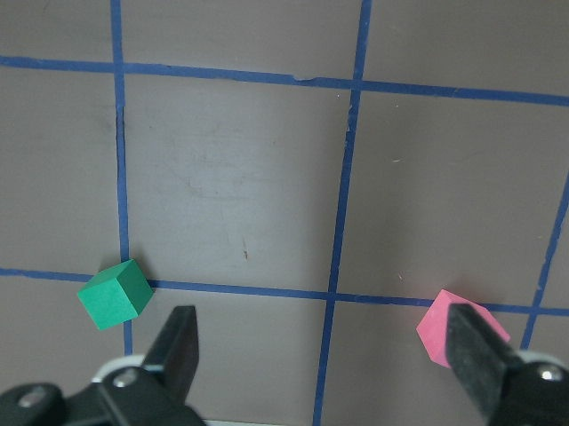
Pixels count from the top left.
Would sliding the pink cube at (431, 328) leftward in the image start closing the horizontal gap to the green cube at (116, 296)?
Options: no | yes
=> yes
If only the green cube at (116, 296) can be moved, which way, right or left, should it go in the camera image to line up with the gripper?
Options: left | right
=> right
